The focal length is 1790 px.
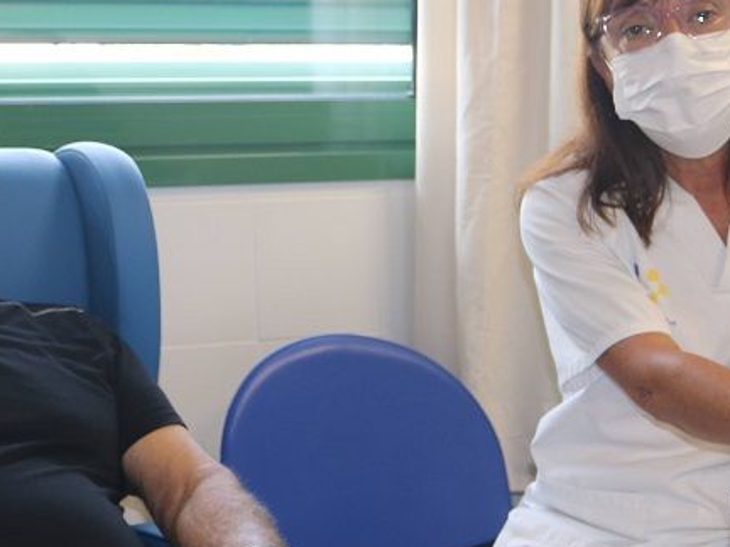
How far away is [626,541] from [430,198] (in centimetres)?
80

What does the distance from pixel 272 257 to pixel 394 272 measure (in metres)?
0.23

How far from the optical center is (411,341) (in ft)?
9.71

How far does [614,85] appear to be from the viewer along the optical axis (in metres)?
2.30

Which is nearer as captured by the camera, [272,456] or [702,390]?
[702,390]

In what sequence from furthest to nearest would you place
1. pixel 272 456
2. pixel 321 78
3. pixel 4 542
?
pixel 321 78 > pixel 272 456 > pixel 4 542

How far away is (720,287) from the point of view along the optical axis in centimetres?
229

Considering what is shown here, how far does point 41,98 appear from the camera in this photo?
2738mm

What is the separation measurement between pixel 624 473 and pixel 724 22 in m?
0.58

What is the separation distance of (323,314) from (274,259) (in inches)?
4.9

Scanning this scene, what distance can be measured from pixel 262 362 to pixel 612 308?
570 millimetres

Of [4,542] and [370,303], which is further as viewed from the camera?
[370,303]

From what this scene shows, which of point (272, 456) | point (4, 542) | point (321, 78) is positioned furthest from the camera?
point (321, 78)

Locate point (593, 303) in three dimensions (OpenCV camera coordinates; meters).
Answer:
(0.28, 0.04, 2.25)

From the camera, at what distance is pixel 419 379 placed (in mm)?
2646

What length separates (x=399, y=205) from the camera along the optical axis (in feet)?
9.78

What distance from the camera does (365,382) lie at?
2.60 meters

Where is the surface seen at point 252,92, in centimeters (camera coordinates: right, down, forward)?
(-19, -30, 295)

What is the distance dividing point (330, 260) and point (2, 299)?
75 cm

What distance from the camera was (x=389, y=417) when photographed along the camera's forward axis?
261 centimetres

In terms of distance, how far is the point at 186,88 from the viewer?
9.48 feet

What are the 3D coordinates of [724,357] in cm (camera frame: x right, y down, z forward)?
(45, 11, 229)
